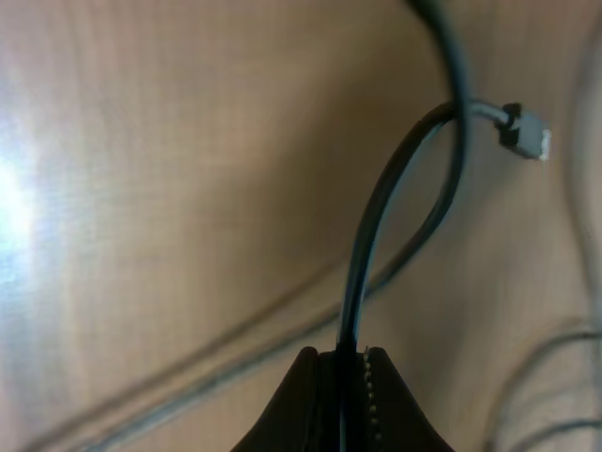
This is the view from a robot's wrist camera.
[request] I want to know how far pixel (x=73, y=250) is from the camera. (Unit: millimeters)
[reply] ~139 millimeters.
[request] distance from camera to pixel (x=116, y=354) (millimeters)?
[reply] ~151 millimeters.
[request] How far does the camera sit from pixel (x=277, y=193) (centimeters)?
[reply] ~15.8 centimeters.
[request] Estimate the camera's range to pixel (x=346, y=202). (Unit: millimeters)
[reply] ~169 millimeters.
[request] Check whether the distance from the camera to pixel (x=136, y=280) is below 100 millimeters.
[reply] No.
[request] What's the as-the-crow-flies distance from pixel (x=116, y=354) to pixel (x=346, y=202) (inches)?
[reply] ~4.0 inches.
